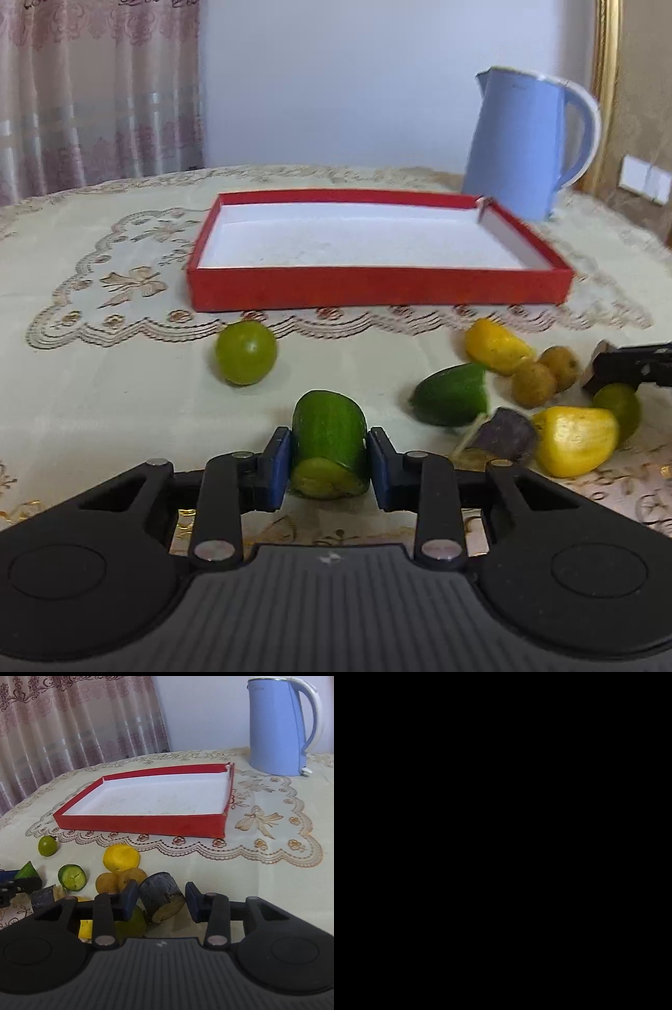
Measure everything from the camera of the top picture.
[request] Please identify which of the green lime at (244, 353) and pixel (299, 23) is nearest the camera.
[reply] green lime at (244, 353)
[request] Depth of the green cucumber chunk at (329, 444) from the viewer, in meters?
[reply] 0.133
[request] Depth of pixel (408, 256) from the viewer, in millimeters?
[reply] 349
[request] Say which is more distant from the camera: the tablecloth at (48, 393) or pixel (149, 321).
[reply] pixel (149, 321)
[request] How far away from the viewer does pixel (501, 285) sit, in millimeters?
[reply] 281
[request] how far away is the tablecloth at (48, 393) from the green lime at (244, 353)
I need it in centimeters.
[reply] 13.1
